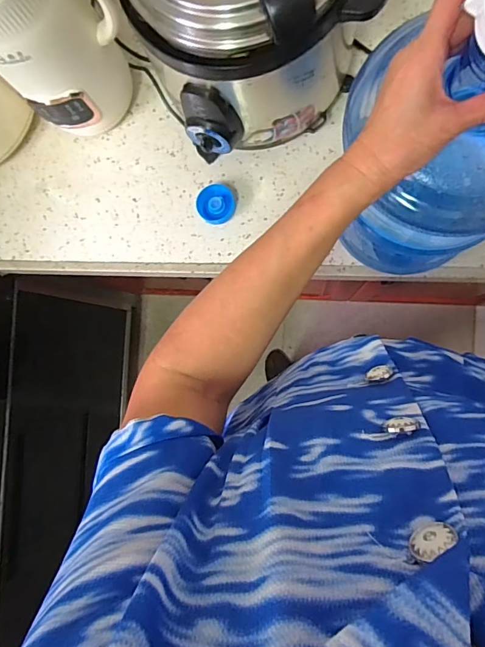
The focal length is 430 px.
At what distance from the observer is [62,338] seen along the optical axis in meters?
1.103

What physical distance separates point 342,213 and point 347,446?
0.580 feet

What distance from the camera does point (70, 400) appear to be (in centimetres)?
112.1

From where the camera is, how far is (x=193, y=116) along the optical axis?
0.552 metres

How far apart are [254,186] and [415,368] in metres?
0.425

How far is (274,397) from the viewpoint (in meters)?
0.358

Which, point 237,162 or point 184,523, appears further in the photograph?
point 237,162

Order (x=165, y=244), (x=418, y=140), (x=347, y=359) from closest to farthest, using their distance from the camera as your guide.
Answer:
(x=418, y=140) < (x=347, y=359) < (x=165, y=244)

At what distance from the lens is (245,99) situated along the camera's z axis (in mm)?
575

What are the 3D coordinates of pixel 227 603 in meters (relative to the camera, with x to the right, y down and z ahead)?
(-0.007, 0.123, 0.187)

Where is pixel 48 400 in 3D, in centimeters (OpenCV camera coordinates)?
(-47.3, 18.8, 104.0)

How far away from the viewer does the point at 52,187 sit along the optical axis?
0.723 metres

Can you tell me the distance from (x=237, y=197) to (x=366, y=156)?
36.9 cm

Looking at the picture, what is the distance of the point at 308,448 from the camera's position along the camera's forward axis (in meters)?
0.257

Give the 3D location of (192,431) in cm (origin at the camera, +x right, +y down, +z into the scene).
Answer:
(-3.5, 7.5, 29.6)

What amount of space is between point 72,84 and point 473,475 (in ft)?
2.102

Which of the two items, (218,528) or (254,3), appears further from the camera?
(254,3)

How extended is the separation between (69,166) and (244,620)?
0.729 metres

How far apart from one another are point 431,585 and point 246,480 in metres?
0.107

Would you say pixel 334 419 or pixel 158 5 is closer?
pixel 334 419

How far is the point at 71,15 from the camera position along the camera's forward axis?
1.703ft

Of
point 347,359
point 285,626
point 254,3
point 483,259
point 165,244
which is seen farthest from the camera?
point 165,244

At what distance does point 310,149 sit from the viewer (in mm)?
660
